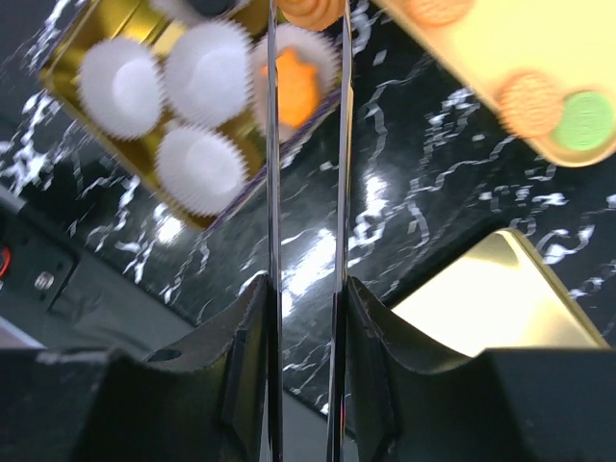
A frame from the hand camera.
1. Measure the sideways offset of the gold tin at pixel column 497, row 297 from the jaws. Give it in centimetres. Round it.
right by 17 centimetres
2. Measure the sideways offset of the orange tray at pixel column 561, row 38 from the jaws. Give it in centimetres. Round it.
right by 19 centimetres
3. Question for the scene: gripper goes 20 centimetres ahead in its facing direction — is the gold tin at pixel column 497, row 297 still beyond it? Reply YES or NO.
NO
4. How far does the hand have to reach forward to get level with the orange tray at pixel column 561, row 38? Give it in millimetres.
approx. 212 millimetres
